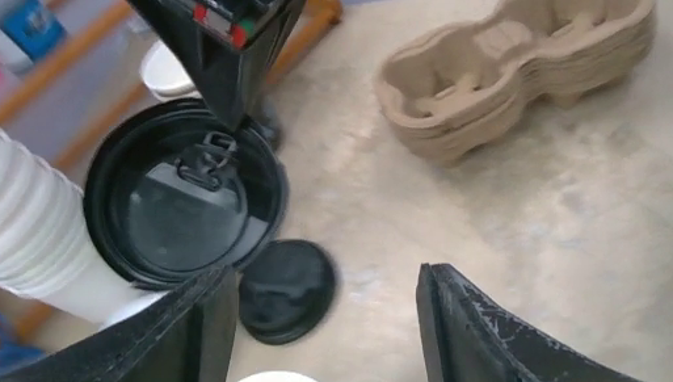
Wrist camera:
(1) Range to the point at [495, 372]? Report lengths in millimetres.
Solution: Looks like 82 millimetres.
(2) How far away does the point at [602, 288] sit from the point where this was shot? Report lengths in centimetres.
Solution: Estimated at 36.7 centimetres.
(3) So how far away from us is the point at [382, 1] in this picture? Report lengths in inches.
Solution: It's roughly 25.4 inches from the lens.
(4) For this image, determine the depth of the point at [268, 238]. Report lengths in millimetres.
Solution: It's 260 millimetres away.
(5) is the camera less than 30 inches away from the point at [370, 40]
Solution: Yes.
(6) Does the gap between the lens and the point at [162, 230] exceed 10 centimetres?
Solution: Yes.
